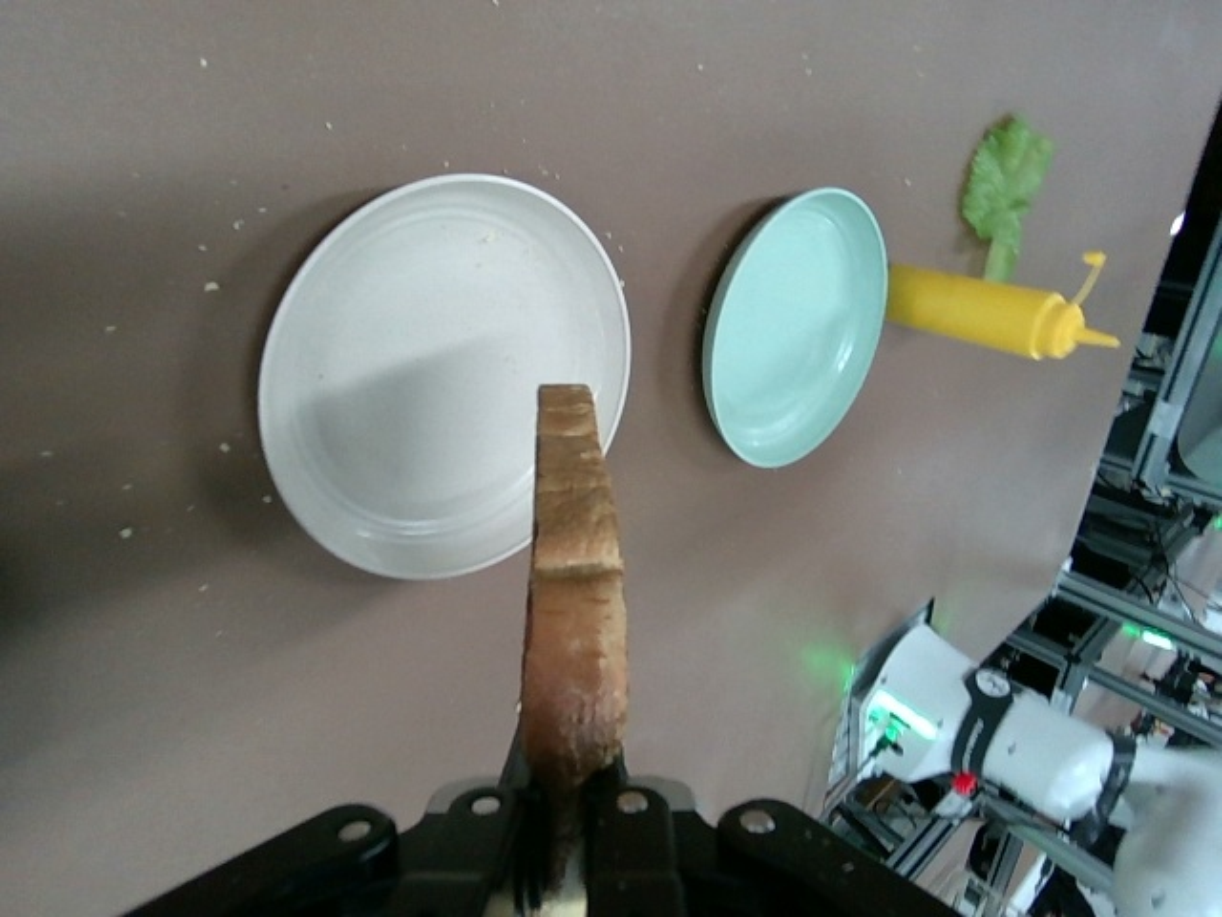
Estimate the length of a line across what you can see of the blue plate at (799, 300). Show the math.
True size ≈ 20.0 cm
Edges: (760, 464), (828, 190)
Apparent size = √((828 - 760)² + (464 - 190)²) = 282 px
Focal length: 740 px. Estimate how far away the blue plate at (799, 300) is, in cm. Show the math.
Distance = focal length · true size / apparent size = 740 · 20.0 / 282 = 52.5 cm
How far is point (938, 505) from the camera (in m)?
0.901
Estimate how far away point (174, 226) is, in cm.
28.0
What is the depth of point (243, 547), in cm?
34.1
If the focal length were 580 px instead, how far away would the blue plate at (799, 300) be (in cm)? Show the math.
Distance = focal length · true size / apparent size = 580 · 20.0 / 282 = 41.1 cm
